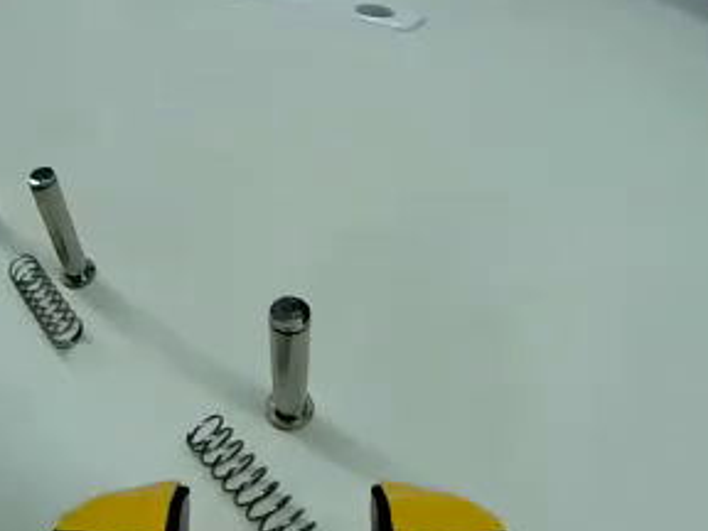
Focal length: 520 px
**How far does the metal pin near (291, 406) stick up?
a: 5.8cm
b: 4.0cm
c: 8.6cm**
a: 5.8cm

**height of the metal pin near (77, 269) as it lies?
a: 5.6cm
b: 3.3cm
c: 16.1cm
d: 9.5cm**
a: 5.6cm

